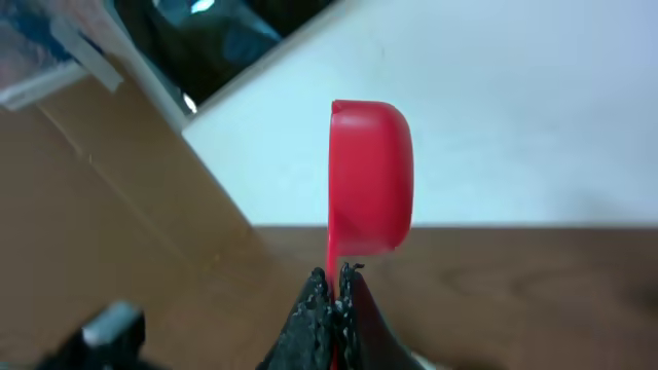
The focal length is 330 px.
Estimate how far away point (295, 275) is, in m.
0.682
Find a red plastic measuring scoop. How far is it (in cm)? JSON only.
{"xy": [371, 150], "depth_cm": 9.4}
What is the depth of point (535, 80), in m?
0.349
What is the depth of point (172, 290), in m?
0.918
